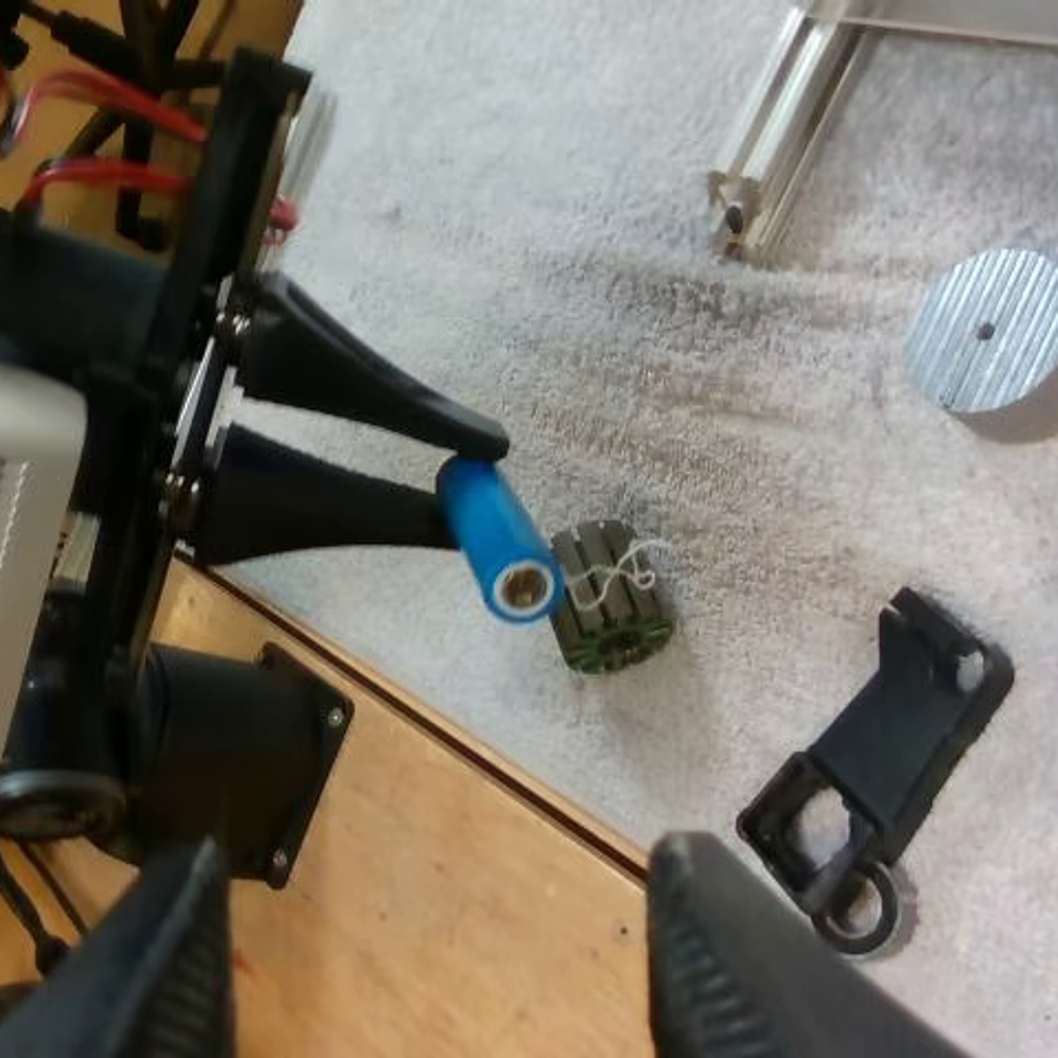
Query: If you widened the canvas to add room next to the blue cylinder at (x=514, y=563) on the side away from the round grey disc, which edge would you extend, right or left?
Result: left
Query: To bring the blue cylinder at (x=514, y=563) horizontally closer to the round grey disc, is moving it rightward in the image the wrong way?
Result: no
